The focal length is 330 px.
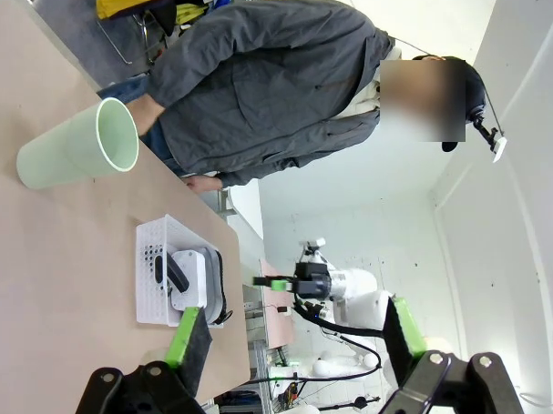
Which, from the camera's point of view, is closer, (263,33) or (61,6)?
(263,33)

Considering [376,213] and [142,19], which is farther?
[376,213]

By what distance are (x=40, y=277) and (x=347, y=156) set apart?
3.18 metres

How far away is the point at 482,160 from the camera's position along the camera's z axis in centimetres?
260.1

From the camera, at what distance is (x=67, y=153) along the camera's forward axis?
31.0 cm

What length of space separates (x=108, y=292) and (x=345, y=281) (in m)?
0.55

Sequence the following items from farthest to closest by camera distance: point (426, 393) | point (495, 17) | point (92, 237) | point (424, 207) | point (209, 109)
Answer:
point (424, 207), point (495, 17), point (209, 109), point (92, 237), point (426, 393)

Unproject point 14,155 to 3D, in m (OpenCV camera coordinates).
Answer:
(-0.339, -0.071, 0.326)

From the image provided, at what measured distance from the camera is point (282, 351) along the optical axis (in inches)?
93.95

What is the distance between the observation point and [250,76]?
71.7 centimetres

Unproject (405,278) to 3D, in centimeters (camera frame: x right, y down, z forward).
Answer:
(148.6, 81.6, 351.2)

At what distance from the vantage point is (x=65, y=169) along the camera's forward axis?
32.5 centimetres

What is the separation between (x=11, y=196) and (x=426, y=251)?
155.83 inches

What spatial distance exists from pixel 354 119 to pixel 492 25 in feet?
7.50

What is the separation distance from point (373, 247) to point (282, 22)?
11.189 feet

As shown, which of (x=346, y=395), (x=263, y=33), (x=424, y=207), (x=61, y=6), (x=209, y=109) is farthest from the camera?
(x=424, y=207)

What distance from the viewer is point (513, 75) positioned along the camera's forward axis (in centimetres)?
188.5

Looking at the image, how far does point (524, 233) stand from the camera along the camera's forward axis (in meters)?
2.01

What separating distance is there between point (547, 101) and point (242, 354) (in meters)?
2.31

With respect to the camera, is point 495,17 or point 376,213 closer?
point 495,17

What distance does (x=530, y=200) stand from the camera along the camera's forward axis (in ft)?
6.24

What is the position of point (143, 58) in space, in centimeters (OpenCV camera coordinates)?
(-111.1, -125.3, 242.0)

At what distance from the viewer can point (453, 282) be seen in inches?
132.88
